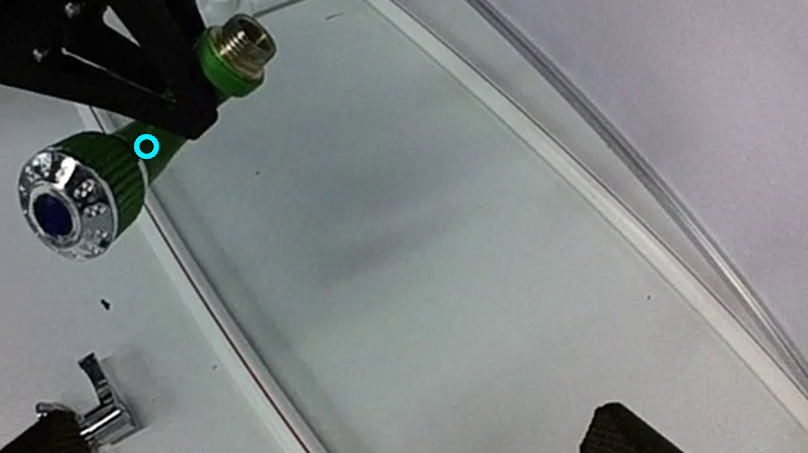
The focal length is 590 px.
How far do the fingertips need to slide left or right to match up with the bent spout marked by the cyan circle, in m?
From here, 0.075 m left.

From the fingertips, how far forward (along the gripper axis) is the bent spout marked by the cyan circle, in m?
I'd say 0.133 m.

